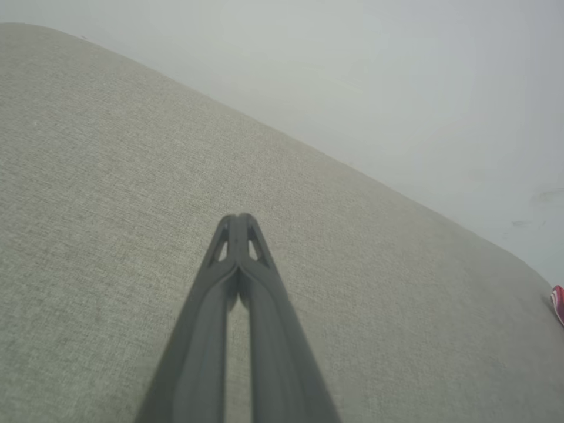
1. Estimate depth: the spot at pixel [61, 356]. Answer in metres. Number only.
0.135
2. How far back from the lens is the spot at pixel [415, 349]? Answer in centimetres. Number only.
26.4
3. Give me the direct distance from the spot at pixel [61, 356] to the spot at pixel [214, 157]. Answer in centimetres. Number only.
22.0
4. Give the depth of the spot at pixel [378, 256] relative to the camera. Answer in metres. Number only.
0.328
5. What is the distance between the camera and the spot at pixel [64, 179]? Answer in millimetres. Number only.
194
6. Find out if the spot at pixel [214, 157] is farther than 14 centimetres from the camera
yes
